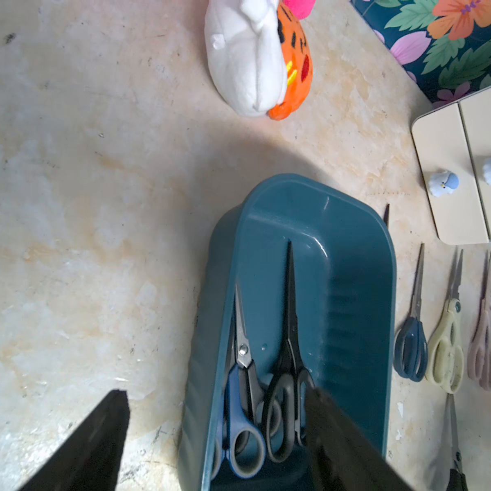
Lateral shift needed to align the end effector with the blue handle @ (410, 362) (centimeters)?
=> right by 23.2 cm
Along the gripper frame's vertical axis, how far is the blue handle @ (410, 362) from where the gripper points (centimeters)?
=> down by 18.3 cm
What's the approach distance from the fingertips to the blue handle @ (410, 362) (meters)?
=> 0.178 m
